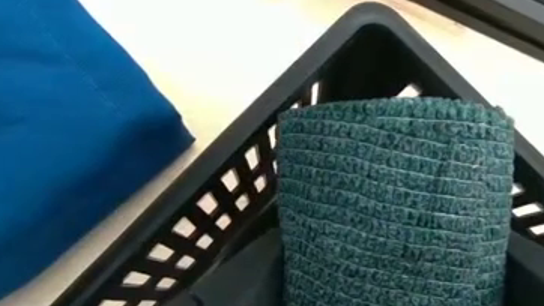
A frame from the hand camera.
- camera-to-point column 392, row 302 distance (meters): 0.070
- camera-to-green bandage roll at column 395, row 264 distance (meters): 0.069
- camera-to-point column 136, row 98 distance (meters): 0.133
